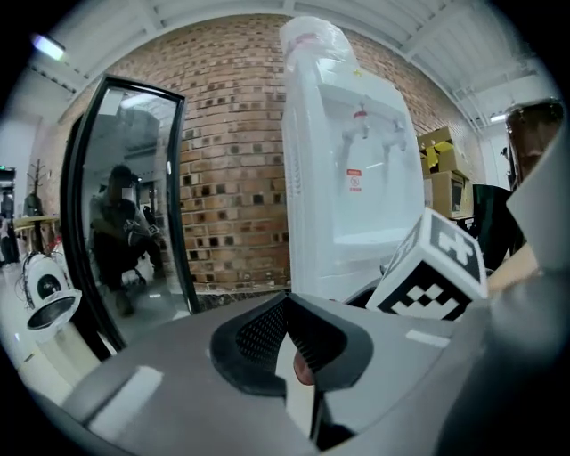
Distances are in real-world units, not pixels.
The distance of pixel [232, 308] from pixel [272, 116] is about 76.7 cm.
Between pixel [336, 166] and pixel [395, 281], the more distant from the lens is pixel [336, 166].
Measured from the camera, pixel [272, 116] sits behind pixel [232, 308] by 47.8 cm.
